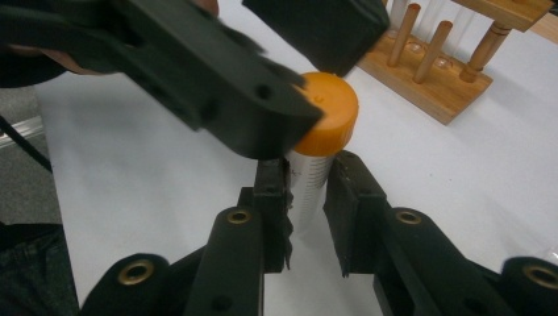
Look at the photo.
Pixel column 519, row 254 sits 19.1 cm from the camera.
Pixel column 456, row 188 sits 21.8 cm from the camera.
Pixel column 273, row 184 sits 7.7 cm from the camera.
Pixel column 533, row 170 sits 22.7 cm from the camera.
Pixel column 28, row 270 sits 24.9 cm from the camera.
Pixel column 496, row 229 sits 20.1 cm from the camera.
